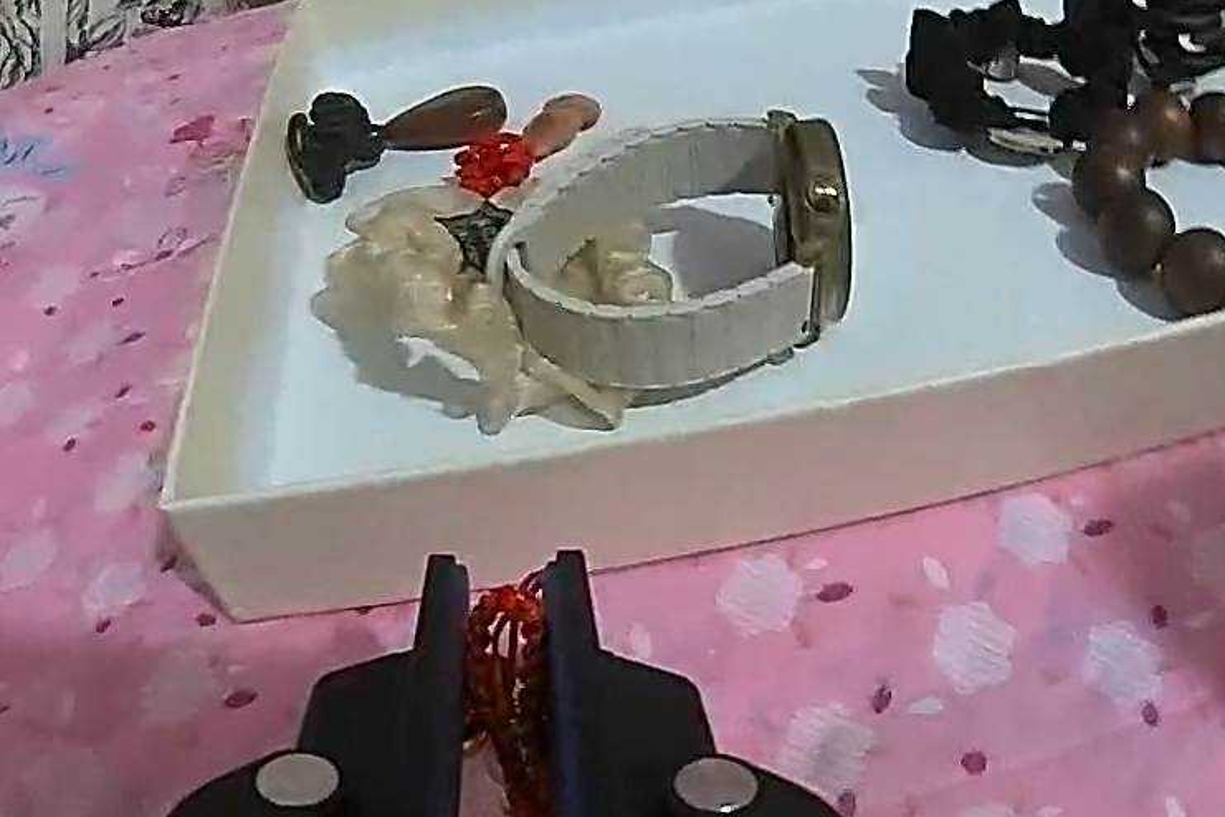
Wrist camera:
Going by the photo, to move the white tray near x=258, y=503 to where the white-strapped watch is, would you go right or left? right
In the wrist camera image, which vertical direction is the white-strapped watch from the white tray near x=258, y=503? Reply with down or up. up
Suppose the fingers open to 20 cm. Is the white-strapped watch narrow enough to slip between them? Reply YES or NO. YES
